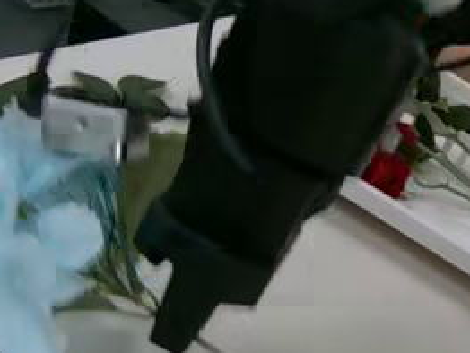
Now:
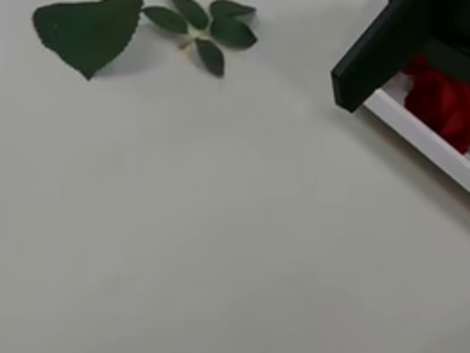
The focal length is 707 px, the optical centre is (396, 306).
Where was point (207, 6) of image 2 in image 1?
[115, 82]
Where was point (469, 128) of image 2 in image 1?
[397, 174]
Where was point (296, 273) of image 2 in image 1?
[247, 336]
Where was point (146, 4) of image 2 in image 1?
[52, 85]
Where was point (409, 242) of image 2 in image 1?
[357, 292]
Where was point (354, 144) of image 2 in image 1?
hidden
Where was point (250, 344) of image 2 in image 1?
out of view
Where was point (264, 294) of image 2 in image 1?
out of view
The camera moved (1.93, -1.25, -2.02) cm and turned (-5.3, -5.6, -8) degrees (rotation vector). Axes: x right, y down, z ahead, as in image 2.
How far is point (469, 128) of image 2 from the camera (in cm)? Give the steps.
In image 1: (397, 174)
Lens distortion: small
With the camera's turn undone = (397, 174) rotated by (5.3, 5.6, 8) degrees = (491, 110)
Parallax in x = 491 − 469 = 22 px
Pixels from centre = 491 − 396 = 95 px
Depth = (focal length × move right − pixels from centre × move ahead) ÷ parallax = (707 × 1.93 − 95 × (-2.02)) ÷ 22 = (1364.51 − (-191.9)) ÷ 22 = 1556.41 ÷ 22 = 70.7 cm
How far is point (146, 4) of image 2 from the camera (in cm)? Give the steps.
In image 1: (52, 85)
Lens distortion: too large to triangulate
Depth ≈ 65.7 cm
